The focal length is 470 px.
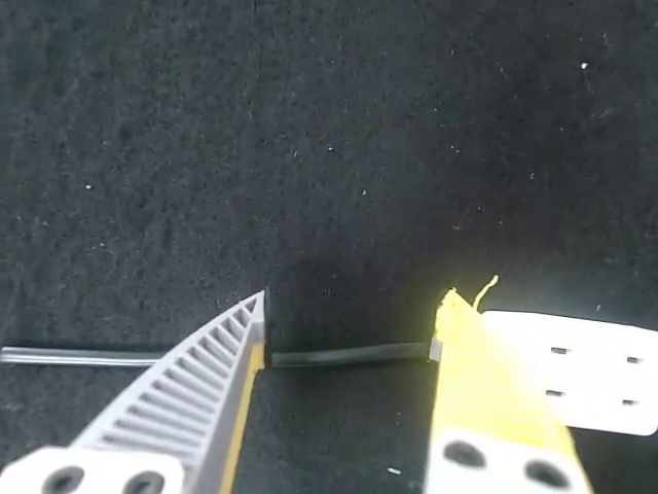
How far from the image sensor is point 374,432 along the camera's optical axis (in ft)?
0.475

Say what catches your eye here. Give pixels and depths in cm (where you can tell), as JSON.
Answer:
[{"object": "white outlet block", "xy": [586, 376], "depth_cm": 13.2}, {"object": "dark cable", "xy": [350, 356]}]

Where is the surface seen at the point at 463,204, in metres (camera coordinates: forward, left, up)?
(0.153, -0.048, 0.012)

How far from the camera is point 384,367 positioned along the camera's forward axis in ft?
0.481

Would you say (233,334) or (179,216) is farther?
(179,216)

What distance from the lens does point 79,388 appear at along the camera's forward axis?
0.139 metres

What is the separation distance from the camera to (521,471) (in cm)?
7.4

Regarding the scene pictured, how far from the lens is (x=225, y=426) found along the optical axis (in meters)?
0.092

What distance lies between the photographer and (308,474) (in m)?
0.142

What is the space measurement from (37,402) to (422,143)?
0.142 meters

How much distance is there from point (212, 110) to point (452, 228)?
0.086m

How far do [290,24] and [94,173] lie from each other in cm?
7.8

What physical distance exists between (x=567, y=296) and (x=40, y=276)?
16.4cm

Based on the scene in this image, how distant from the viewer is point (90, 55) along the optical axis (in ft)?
0.482

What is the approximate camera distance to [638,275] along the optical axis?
0.155m

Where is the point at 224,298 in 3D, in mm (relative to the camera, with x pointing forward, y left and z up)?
(144, 28, -18)

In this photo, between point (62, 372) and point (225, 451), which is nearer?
point (225, 451)

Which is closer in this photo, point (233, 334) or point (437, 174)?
point (233, 334)
